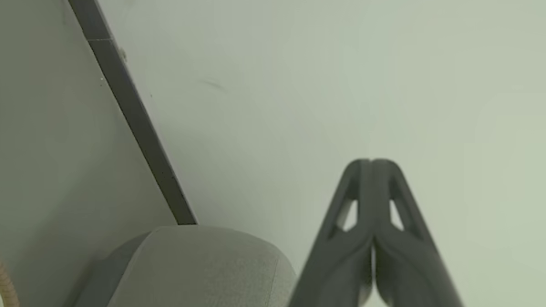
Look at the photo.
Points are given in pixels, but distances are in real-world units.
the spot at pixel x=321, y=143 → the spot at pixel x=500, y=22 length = 0.240 meters
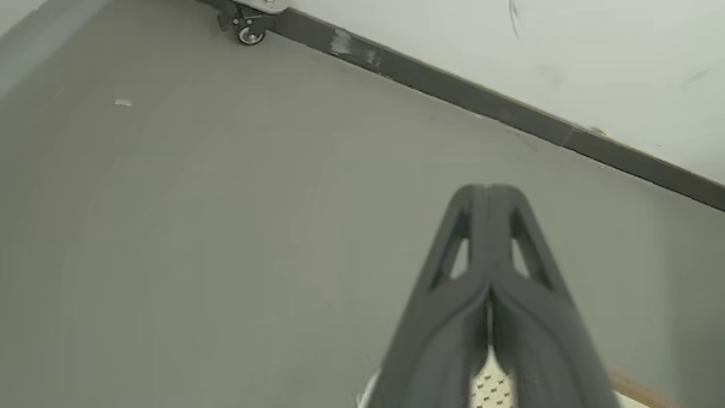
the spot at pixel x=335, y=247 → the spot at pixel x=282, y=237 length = 0.057 meters
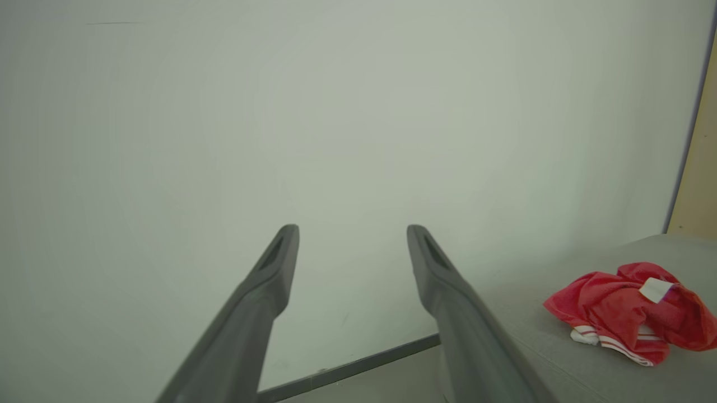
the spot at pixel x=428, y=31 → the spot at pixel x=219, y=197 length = 0.603 meters
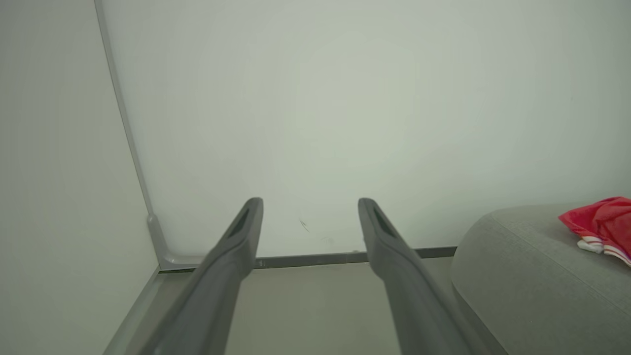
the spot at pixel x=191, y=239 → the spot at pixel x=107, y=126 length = 0.415 meters
